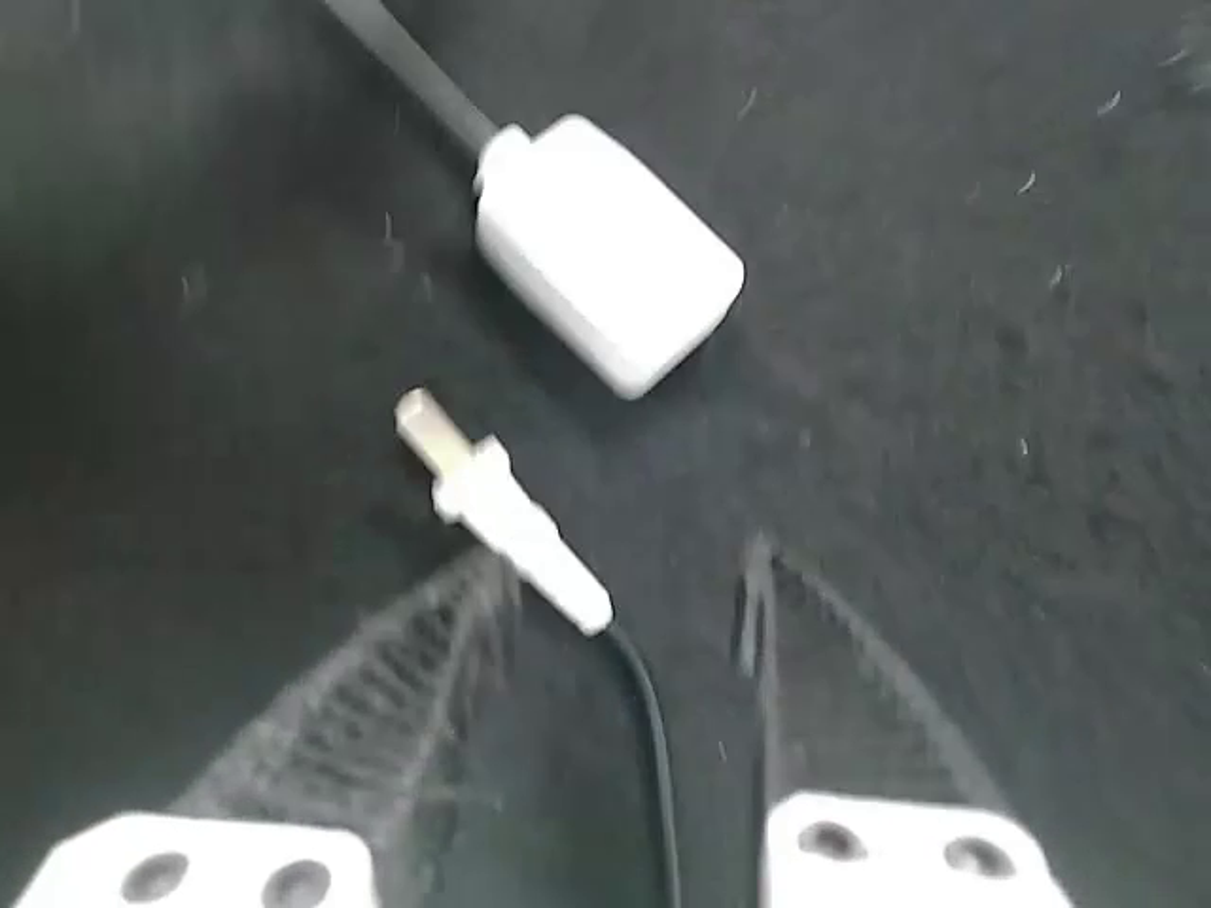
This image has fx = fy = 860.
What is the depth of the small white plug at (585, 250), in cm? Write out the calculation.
True size ≈ 3.4 cm
Edge pixels: (530, 306), (657, 179)
Apparent size = √((657 − 530)² + (306 − 179)²) = 180 px
Distance from the camera = focal length × true size / apparent size = 860 × 3.4 / 180 = 16.2 cm
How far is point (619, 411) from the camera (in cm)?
17.2
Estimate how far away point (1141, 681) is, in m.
0.183
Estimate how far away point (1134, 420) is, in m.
0.198
